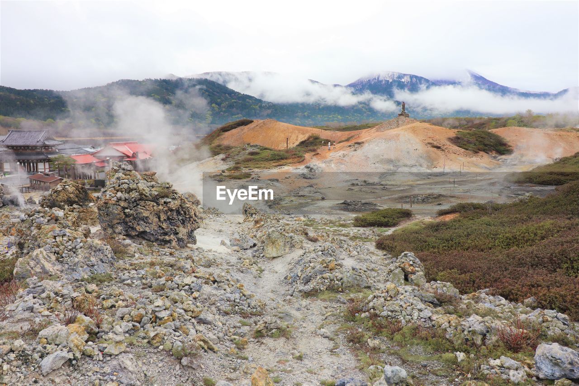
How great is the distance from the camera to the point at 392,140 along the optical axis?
6103 cm

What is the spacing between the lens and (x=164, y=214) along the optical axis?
47.0 feet

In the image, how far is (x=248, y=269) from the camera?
1386cm

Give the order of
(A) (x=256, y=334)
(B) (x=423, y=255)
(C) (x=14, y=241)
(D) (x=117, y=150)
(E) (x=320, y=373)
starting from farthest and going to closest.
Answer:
(D) (x=117, y=150) > (B) (x=423, y=255) > (C) (x=14, y=241) > (A) (x=256, y=334) > (E) (x=320, y=373)

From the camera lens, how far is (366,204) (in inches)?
1321

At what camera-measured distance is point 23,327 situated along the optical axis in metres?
5.85

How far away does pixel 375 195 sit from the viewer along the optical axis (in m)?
38.8

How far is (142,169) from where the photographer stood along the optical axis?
1777 inches

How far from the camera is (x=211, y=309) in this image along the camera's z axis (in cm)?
869

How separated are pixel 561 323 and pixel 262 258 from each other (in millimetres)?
11467

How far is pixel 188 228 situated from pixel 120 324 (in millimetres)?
8718

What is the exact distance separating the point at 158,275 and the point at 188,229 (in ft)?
18.2

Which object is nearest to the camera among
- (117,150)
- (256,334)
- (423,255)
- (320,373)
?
(320,373)

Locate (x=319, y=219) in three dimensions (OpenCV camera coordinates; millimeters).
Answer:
(2369, 2097, 27875)

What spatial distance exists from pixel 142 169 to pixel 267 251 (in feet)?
112

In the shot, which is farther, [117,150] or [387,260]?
[117,150]

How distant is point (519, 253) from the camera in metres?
12.8

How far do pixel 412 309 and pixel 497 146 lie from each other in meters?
64.8

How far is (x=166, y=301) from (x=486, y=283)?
956 centimetres

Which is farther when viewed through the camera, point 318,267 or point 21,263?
point 318,267

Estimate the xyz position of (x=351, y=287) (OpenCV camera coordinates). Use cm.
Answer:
(206, 314, 1164)

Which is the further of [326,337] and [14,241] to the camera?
[14,241]

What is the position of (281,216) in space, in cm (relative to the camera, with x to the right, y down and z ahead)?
(-65, 191, 2881)
